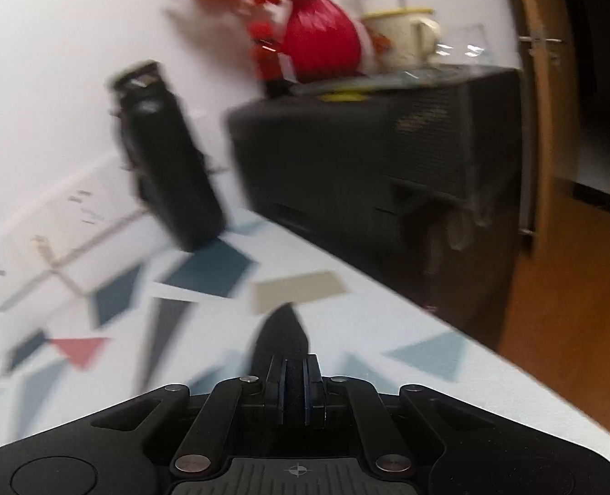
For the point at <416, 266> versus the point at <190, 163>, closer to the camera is the point at <416, 266>.
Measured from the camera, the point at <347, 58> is 397 millimeters away.
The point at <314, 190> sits 350 millimeters from the camera.
